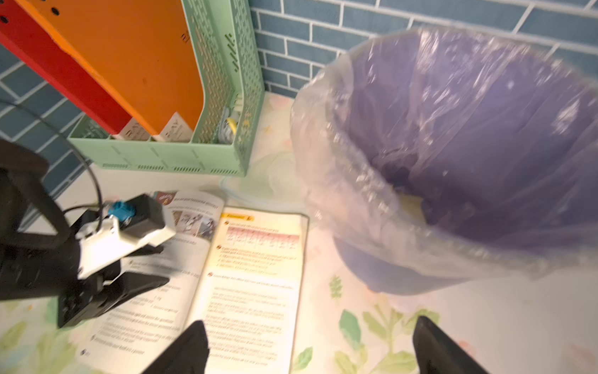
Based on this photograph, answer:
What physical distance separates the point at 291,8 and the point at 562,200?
1.599 ft

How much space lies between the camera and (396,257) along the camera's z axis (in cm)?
18.4

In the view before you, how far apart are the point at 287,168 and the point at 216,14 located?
30.9 centimetres

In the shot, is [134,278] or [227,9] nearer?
[134,278]

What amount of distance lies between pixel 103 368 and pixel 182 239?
19.9 centimetres

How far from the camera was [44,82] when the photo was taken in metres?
0.467

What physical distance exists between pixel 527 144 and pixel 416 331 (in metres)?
0.277

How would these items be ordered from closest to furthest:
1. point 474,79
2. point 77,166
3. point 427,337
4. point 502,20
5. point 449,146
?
point 427,337 < point 474,79 < point 449,146 < point 502,20 < point 77,166

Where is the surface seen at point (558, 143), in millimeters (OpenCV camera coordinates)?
(251, -40, 228)

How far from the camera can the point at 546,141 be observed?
238 millimetres

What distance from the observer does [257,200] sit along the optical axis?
1.611 feet

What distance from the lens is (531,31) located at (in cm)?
35.9

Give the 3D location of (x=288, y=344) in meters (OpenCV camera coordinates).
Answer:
(-0.015, 0.225, 0.364)

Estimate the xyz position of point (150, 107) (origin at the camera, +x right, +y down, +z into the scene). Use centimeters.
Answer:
(-25.9, -13.0, 42.1)

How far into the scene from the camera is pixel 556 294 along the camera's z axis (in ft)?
1.303

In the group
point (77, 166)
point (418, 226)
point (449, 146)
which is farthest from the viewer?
point (77, 166)

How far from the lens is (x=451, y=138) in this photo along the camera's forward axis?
0.320 metres

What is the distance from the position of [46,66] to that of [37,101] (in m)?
0.172

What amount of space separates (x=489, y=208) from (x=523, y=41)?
0.271m

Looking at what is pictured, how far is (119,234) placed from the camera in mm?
248

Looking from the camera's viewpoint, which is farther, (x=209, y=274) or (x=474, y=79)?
(x=209, y=274)

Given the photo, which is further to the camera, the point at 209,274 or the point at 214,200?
the point at 214,200

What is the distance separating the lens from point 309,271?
0.418 metres
